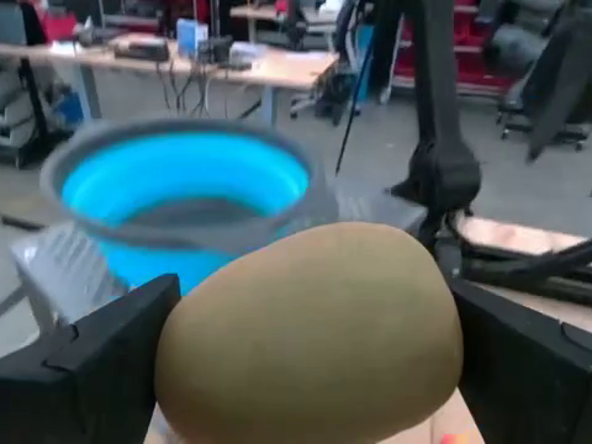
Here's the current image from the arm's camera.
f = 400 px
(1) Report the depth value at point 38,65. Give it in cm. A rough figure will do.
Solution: 249
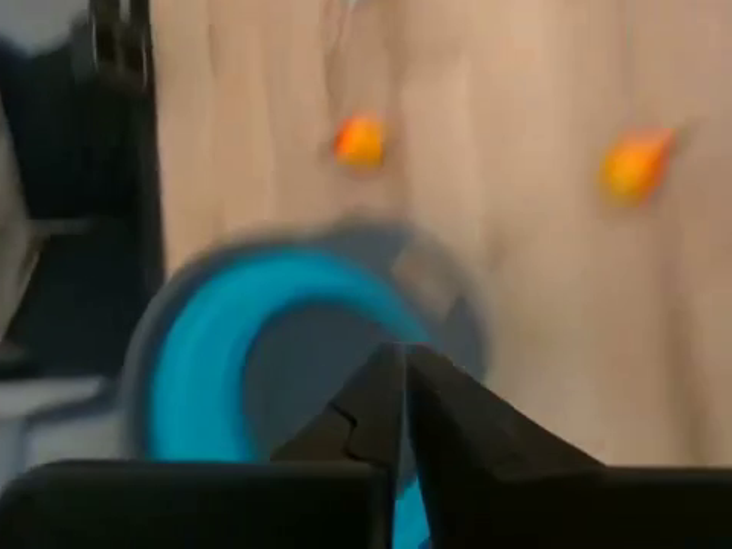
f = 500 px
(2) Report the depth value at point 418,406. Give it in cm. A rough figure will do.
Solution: 8
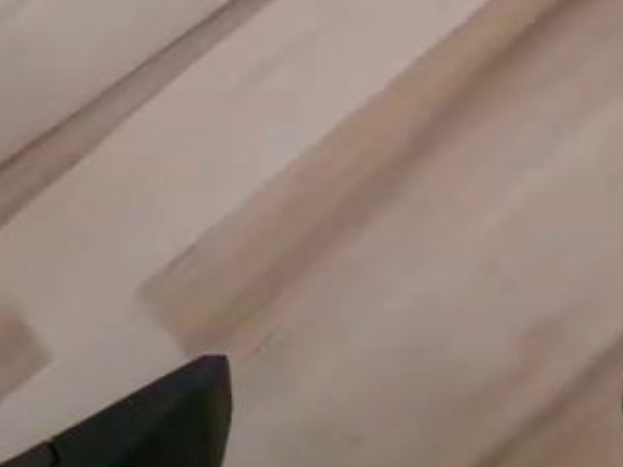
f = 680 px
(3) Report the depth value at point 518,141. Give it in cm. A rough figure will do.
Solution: 18
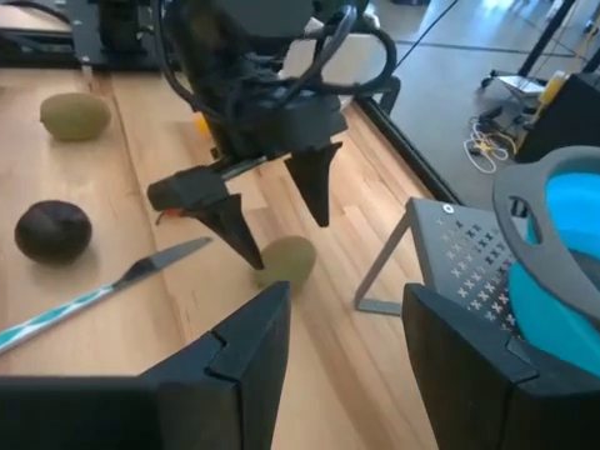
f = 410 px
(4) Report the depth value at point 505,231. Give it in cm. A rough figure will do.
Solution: 19
